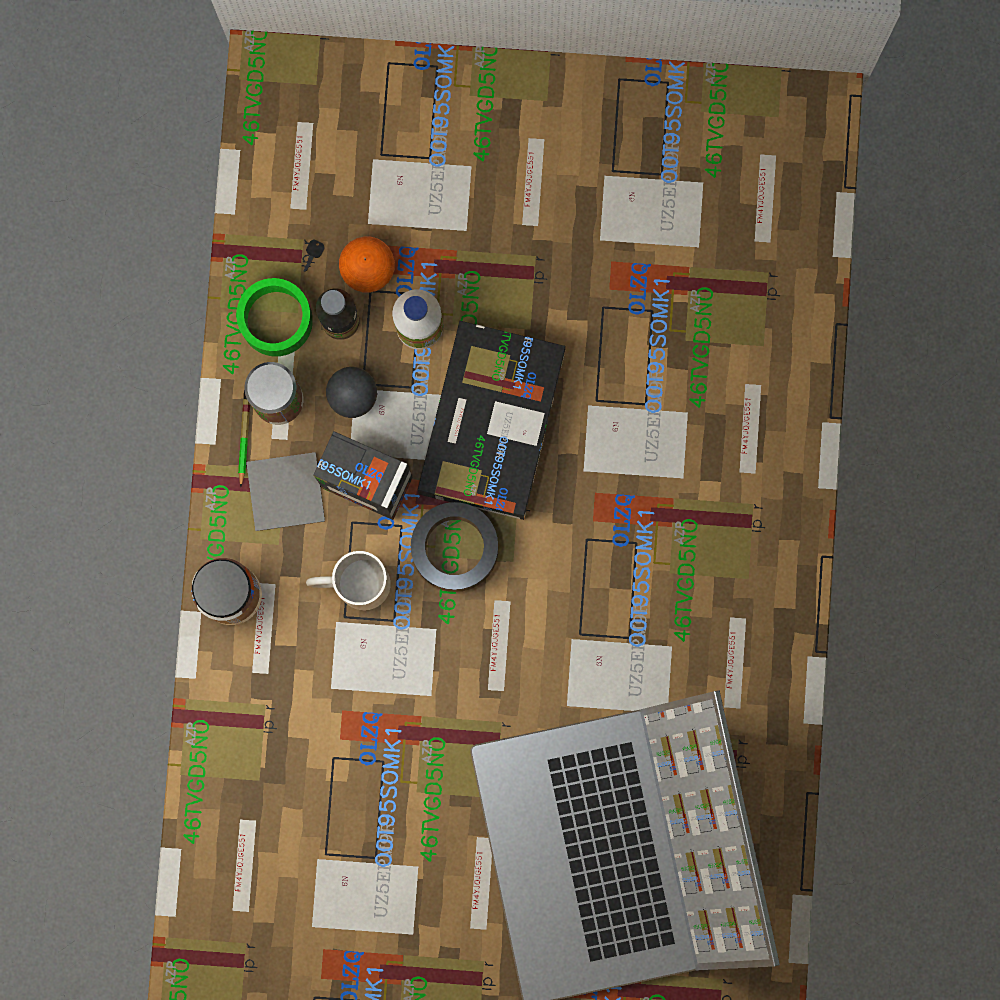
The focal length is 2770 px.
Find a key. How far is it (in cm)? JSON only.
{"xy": [313, 252], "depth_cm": 365.1}
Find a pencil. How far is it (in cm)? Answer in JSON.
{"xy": [244, 439], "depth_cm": 362.1}
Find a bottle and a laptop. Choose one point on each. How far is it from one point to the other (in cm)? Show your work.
Bottle: at (337, 314), depth ≈ 351.0 cm
Laptop: at (623, 850), depth ≈ 355.9 cm
Difference in the image plane ≈ 77.6 cm
Depth difference = 355.9 − 351.0 = 4.9 cm
Straight-line distance = √(difference in the image plane² + depth difference²) = √(77.6² + 4.9²) = 77.8 cm
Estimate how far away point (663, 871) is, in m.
3.56
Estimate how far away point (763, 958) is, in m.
3.38
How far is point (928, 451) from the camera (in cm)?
451.0
